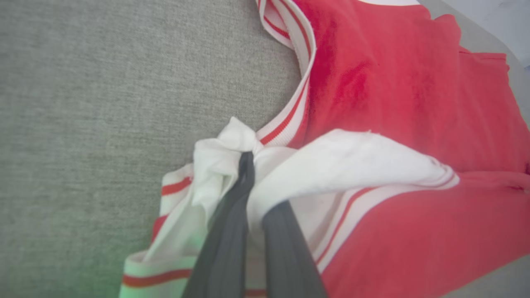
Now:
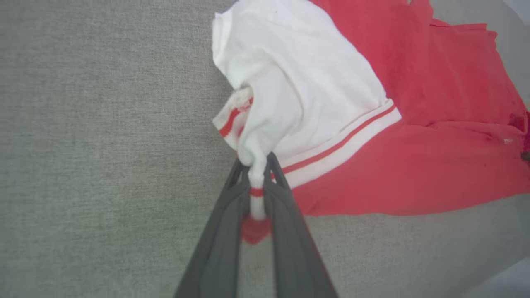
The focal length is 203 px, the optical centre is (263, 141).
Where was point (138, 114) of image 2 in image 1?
[60, 118]
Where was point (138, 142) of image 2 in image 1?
[50, 164]
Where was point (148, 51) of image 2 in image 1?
[96, 27]
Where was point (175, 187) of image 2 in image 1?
[102, 243]
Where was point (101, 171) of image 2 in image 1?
out of view
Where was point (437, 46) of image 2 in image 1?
[467, 72]
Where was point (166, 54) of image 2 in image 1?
[122, 33]
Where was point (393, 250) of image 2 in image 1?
out of view
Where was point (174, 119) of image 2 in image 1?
[117, 132]
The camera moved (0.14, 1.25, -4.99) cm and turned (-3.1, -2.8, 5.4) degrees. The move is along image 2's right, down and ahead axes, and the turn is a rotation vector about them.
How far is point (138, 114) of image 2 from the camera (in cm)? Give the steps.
Match in image 1: (60, 118)
Lens distortion: too large to triangulate
Depth by eye ≈ 13.7 cm
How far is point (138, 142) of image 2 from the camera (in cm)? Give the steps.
Match in image 1: (50, 164)
Lens distortion: too large to triangulate
Depth by eye ≈ 13.4 cm
